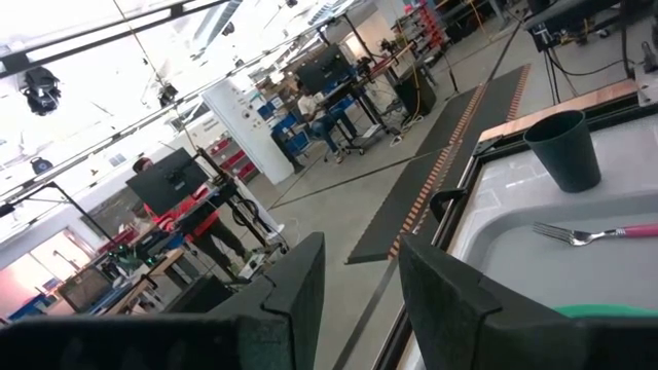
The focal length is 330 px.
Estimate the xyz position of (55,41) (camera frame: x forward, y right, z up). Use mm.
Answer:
(2967, -2493, 1322)

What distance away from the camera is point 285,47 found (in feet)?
17.510

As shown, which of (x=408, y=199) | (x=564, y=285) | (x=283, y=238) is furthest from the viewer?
(x=283, y=238)

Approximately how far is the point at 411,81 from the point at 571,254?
12.995 ft

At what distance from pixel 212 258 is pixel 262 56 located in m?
3.402

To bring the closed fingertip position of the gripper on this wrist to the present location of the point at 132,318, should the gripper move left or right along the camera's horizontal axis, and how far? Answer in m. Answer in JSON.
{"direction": "left", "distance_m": 0.032}

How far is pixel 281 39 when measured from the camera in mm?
5223

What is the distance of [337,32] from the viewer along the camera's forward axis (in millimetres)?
5152

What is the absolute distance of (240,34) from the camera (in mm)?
5147

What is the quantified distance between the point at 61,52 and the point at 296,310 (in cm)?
409.2

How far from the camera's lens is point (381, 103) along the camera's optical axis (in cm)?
467.7

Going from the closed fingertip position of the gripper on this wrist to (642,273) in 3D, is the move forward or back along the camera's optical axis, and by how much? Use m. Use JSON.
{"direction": "forward", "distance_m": 0.245}

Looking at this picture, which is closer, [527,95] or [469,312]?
[469,312]

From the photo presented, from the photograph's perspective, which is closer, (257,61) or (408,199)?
(408,199)

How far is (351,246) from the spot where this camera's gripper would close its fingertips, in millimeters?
2592

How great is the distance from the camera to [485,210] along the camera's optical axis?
0.604 m

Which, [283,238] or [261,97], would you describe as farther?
[261,97]

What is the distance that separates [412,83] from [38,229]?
4902mm

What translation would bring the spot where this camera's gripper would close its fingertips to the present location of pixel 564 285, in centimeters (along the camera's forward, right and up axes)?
(28.9, 27.1, -9.8)

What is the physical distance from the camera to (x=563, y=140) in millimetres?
460

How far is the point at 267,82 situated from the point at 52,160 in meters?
3.149

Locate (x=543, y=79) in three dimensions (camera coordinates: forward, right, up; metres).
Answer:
(2.805, 1.796, 0.925)

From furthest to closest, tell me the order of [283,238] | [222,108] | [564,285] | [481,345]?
[222,108] > [283,238] > [564,285] > [481,345]

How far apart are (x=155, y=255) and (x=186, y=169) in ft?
2.505

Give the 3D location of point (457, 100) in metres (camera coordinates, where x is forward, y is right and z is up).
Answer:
(3.914, 1.473, 1.040)

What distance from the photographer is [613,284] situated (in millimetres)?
364

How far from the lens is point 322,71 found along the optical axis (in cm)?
426.5
